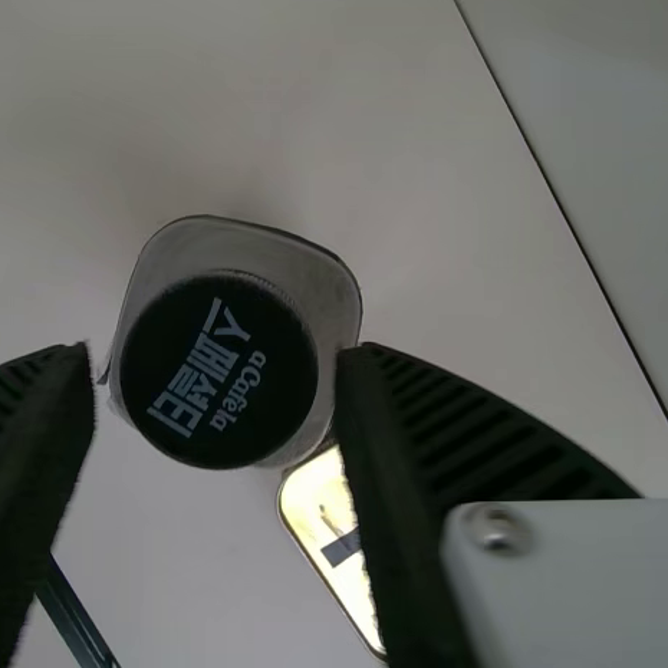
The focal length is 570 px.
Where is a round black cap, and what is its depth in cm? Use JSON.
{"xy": [217, 359], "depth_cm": 10.9}
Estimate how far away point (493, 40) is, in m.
0.250
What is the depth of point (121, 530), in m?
0.285
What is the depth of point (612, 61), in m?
0.214
